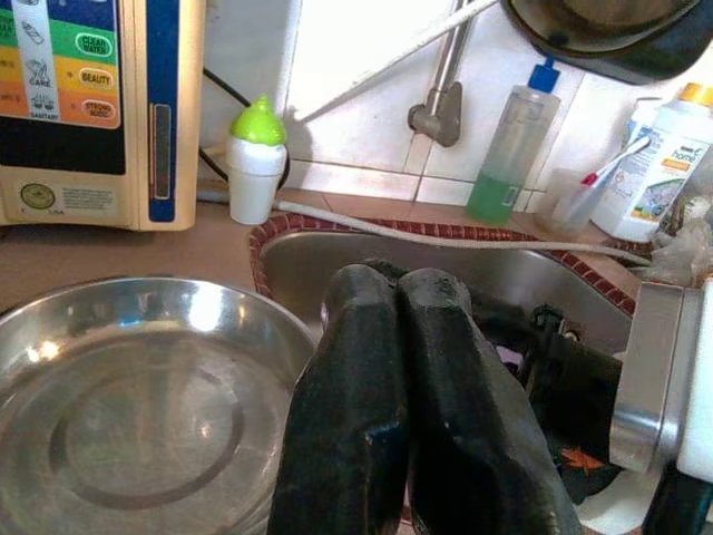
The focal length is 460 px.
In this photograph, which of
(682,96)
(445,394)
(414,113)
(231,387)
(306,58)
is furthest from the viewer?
(682,96)

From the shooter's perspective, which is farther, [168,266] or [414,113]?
[414,113]

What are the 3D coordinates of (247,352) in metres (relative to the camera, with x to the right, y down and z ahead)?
(-0.065, 0.050, 0.263)

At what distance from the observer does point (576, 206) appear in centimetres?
61.4

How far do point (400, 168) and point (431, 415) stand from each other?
0.544m

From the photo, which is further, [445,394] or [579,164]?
[579,164]

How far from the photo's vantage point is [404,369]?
69 mm

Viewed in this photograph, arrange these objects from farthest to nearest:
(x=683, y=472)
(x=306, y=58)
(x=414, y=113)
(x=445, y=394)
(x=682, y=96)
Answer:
1. (x=682, y=96)
2. (x=414, y=113)
3. (x=306, y=58)
4. (x=683, y=472)
5. (x=445, y=394)

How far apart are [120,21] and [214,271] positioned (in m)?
0.178

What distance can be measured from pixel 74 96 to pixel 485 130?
1.561 ft

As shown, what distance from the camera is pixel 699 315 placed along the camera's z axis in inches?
3.94

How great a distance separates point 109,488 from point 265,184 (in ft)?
0.919

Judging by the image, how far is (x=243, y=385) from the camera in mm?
257

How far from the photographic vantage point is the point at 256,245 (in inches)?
16.19

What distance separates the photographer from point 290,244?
1.501 ft

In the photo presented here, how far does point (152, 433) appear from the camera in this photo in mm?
229

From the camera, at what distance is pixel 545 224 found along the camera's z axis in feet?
2.099

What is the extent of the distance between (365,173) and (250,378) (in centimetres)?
36.6

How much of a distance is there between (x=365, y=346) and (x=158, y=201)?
1.029 ft

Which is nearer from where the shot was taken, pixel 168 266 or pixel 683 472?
pixel 683 472

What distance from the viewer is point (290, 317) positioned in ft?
0.814

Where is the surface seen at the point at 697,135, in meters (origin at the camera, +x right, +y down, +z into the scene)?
(0.471, -0.185, 0.617)

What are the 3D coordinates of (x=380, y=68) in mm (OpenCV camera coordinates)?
(23, -213, 475)
